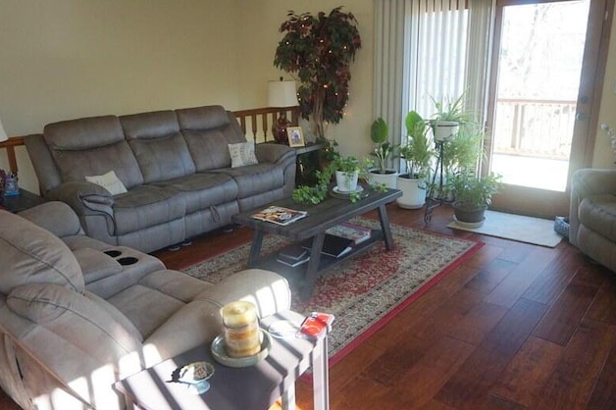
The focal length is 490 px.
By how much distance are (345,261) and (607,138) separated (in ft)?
7.99

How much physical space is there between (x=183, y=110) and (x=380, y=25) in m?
2.18

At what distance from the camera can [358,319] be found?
9.10ft

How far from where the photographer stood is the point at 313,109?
5.51m

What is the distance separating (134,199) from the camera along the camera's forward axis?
3575mm

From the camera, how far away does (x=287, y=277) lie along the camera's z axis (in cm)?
315

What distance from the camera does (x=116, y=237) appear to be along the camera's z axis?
3433 mm

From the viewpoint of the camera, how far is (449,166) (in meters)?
4.48

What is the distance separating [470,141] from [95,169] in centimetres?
318

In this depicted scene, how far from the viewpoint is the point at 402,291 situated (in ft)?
10.1

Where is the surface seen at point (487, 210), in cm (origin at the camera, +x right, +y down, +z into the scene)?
(173, 5, 466)

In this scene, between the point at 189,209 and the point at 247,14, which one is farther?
the point at 247,14

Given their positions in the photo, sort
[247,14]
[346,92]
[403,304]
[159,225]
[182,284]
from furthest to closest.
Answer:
[247,14], [346,92], [159,225], [403,304], [182,284]

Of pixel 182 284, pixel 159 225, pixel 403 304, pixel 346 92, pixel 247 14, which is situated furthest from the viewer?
pixel 247 14

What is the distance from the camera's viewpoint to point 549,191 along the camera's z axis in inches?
172

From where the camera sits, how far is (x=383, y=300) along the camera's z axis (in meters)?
2.98

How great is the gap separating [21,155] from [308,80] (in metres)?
3.11

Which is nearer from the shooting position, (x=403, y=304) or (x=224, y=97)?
(x=403, y=304)

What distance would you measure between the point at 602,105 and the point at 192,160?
3533 millimetres

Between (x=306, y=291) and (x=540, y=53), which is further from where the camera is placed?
(x=540, y=53)

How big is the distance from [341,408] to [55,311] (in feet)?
4.00

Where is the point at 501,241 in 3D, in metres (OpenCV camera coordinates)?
(1.55, 0.29, 3.89)

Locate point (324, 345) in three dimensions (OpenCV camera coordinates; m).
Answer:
(0.06, 0.49, 1.69)
